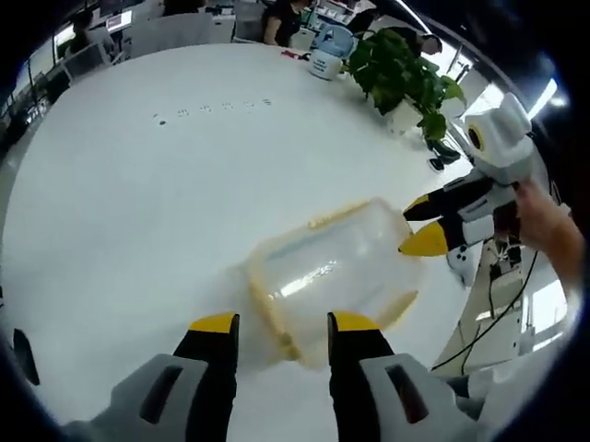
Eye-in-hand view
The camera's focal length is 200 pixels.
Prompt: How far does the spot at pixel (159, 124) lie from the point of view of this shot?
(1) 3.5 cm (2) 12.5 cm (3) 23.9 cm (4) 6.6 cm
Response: 3

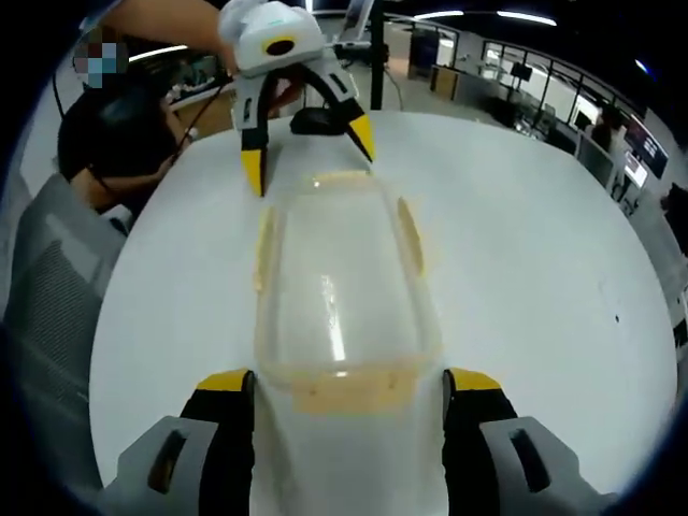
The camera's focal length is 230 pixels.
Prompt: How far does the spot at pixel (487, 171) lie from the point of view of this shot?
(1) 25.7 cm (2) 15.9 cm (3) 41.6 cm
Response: 1

